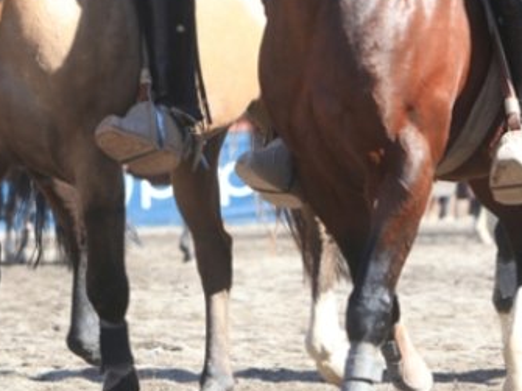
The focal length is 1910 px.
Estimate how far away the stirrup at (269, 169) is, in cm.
699.2
